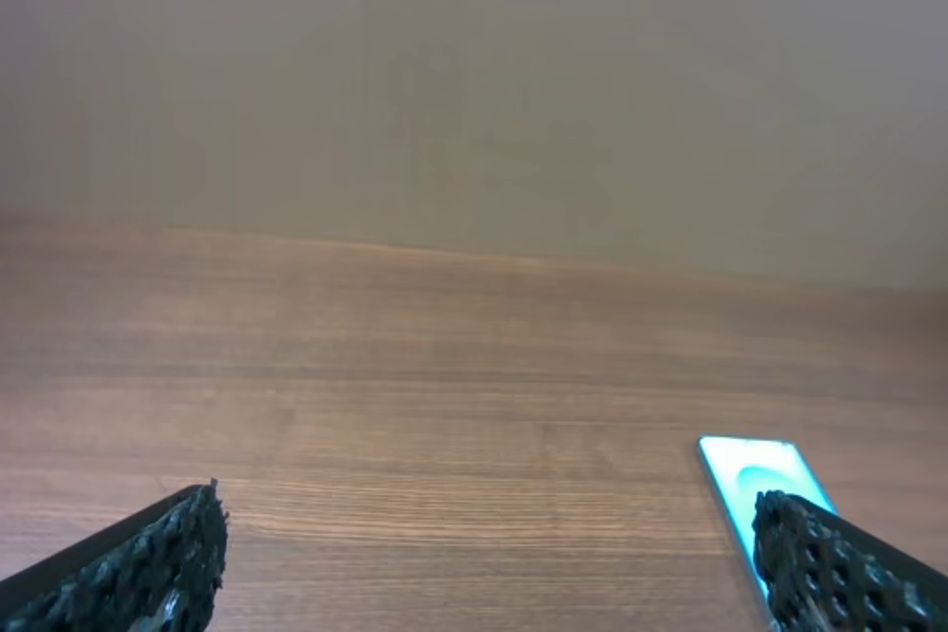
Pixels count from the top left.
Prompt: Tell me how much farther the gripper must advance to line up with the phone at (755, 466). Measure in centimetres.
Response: 22.0

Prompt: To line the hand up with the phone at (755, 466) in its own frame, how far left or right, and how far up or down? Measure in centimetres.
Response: right by 16.6 and down by 17.8

